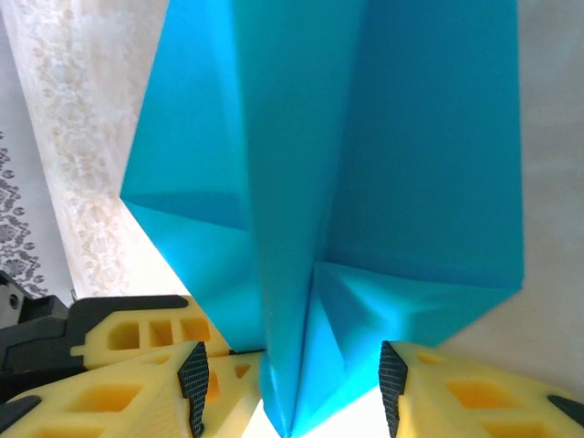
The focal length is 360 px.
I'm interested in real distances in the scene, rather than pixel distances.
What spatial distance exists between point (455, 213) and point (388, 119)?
0.028 meters

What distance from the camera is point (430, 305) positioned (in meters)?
0.087

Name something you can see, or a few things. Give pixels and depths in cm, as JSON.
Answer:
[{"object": "paper plane", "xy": [365, 164], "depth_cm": 9.6}]

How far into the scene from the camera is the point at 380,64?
0.085 m

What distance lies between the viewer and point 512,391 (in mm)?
64

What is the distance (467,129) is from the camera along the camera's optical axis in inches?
2.93

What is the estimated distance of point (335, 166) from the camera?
0.100m

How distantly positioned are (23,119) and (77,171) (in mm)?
279

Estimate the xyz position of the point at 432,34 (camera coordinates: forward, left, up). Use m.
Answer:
(0.075, -0.030, 0.040)

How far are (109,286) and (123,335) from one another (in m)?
0.292

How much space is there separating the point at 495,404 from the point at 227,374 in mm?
81

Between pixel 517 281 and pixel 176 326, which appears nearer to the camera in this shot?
pixel 517 281

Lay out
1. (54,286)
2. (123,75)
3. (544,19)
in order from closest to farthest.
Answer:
1. (544,19)
2. (123,75)
3. (54,286)

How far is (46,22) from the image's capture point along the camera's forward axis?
320 mm

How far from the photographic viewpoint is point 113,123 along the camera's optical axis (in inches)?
9.63

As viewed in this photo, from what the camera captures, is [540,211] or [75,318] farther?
[75,318]

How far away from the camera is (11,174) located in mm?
547

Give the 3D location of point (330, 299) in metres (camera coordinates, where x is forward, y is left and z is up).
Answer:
(0.104, -0.011, -0.022)
